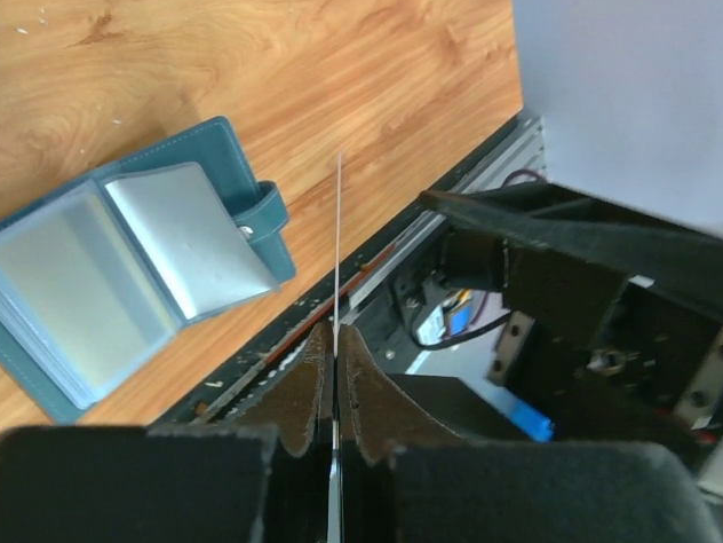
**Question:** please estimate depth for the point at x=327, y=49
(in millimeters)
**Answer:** 368 millimeters

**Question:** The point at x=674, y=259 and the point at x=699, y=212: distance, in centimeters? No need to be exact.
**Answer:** 60 centimeters

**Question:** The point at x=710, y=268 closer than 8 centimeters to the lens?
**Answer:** no

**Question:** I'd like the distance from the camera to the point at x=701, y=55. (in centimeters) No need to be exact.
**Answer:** 57 centimeters

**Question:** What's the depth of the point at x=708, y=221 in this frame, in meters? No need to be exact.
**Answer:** 0.66 meters

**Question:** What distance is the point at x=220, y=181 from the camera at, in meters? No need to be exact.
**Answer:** 0.26 meters

